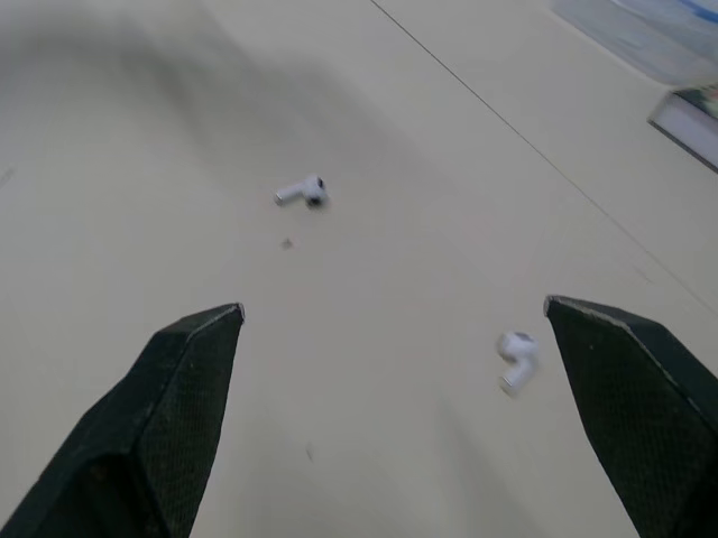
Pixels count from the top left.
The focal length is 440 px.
For the surface at 601,39 and the surface at 339,137, whose distance to the camera is larger?
My answer is the surface at 601,39.
Is the surface at 252,75 nearer to the point the photo was taken from than the surface at 623,383?
no
From the camera's point of view, which is nearer: the surface at 268,219 or the surface at 140,82?
That would be the surface at 268,219.
Tell me how far into the scene the surface at 187,104 sits, measured from the camera.
Somewhere near 11.6 inches.
